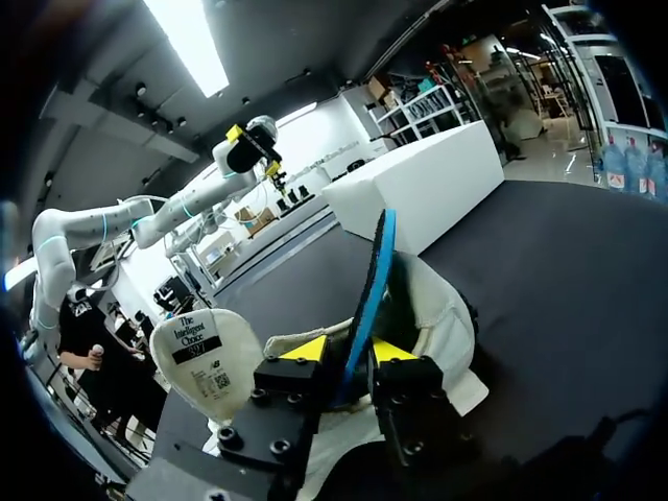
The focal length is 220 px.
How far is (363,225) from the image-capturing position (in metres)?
0.467

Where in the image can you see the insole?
(374, 271)

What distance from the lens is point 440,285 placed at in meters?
0.121

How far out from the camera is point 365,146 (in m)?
4.475

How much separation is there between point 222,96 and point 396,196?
4383 mm

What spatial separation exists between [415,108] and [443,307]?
3933mm

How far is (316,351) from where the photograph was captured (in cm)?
9.7

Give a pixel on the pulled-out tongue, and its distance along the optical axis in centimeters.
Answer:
(209, 354), 11.3 centimeters

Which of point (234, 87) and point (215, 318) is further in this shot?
point (234, 87)

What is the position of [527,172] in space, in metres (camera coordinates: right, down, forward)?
(2.180, -1.031, 1.877)

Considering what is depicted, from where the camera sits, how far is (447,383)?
11.1 centimetres

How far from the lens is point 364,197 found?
14.15 inches

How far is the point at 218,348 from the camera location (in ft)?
0.386

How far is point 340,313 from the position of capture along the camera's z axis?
0.320 meters

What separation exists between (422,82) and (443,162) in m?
3.295

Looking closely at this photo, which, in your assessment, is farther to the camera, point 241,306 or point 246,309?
point 241,306

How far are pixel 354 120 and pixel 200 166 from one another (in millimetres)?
3616

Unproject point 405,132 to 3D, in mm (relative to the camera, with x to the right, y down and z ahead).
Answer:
(1207, -2696, 4082)

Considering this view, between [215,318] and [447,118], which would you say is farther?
[447,118]
